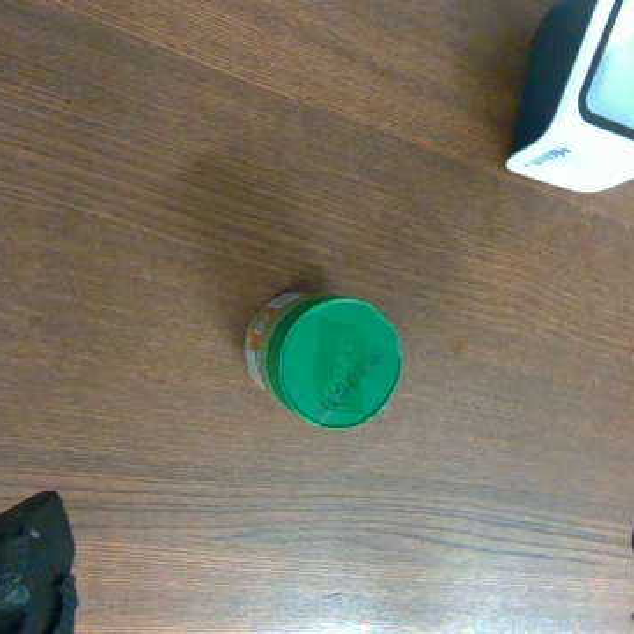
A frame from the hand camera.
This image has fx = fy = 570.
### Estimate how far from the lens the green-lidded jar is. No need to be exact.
28 cm

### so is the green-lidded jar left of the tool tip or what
Yes

